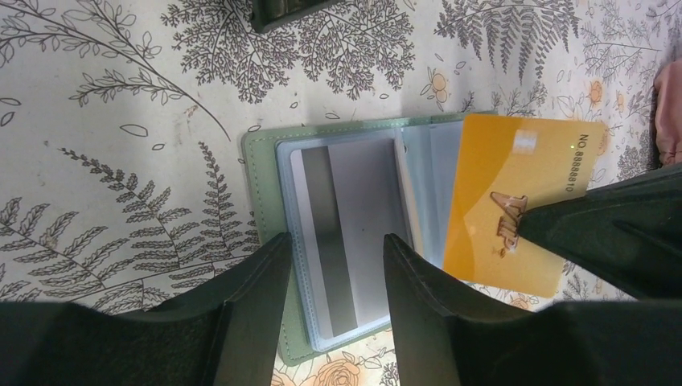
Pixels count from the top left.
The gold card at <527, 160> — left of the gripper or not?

no

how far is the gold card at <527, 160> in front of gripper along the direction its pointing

approximately 2.5 centimetres

